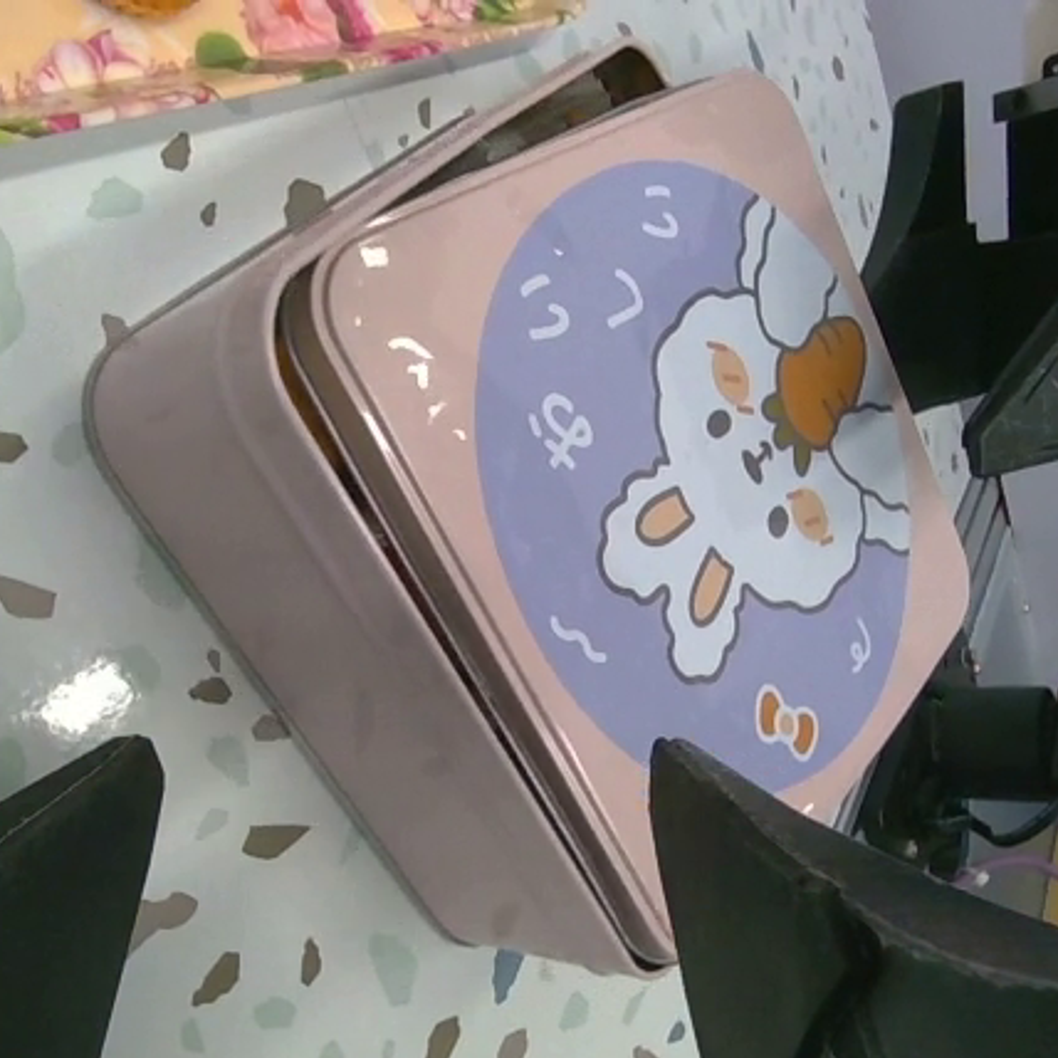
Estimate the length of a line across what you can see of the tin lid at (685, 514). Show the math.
Physical size ≈ 17.3 cm
Edge pixels: (510, 164), (834, 811)
Size in pixels = √((834 - 510)² + (811 - 164)²) = 724 px
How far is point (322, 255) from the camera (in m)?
0.161
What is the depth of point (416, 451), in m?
0.168
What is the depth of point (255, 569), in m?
0.187
